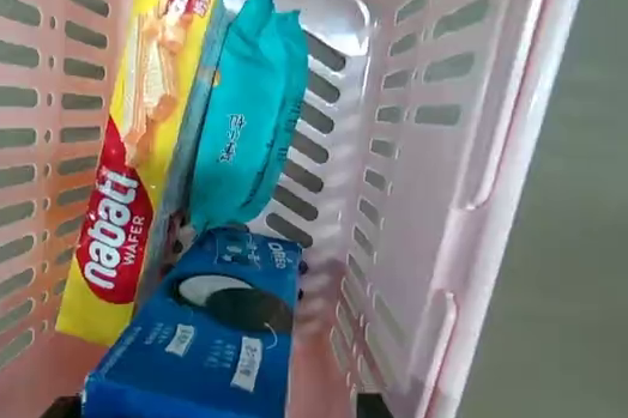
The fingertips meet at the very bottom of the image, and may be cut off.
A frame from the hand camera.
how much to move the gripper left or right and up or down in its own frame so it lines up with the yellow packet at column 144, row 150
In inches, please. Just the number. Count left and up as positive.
[1.4, 3.4]
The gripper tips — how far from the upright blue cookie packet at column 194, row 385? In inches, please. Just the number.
0.9
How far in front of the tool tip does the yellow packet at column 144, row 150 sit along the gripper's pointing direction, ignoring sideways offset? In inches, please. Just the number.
1.9
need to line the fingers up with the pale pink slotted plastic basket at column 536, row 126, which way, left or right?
right
